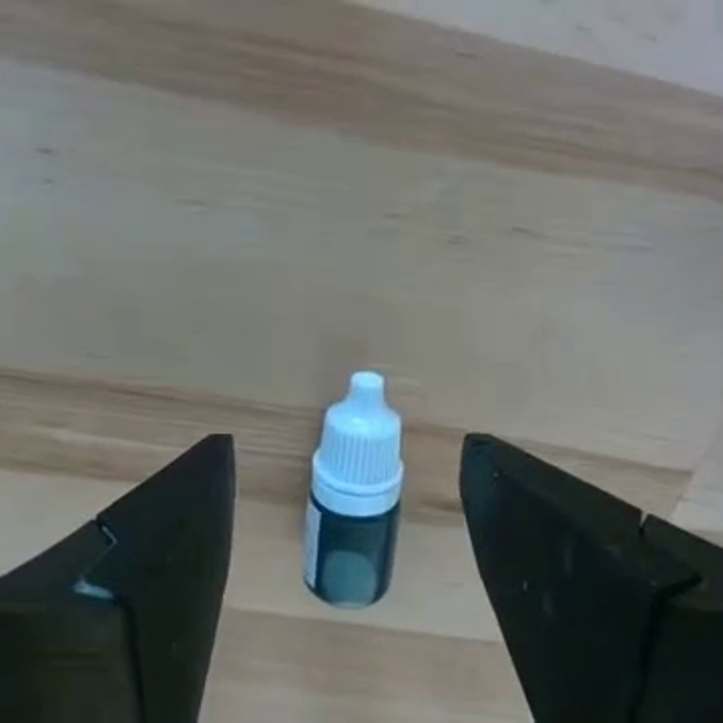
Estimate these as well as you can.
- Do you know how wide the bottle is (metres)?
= 0.017
